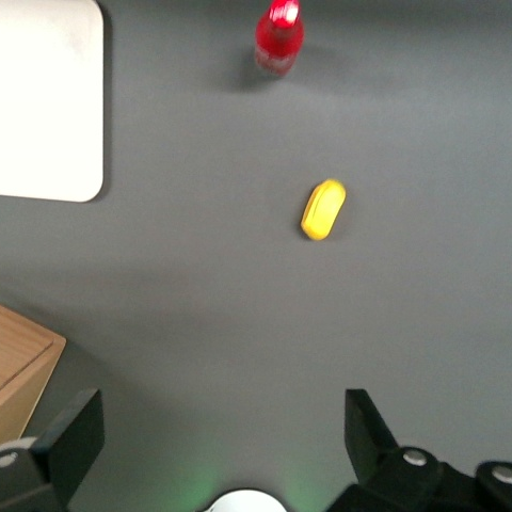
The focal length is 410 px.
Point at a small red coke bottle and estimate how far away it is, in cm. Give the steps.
Location: (278, 27)
Edge pixels: (256, 37), (303, 37)
Size in the image = 303 - 256 = 47 px
Actual size ≈ 4.8 cm
Distance = focal length · actual size / size in the image = 410 · 4.8 / 47 = 41.9 cm
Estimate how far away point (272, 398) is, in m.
0.660
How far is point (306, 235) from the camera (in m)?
0.593
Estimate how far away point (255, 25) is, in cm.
52.7
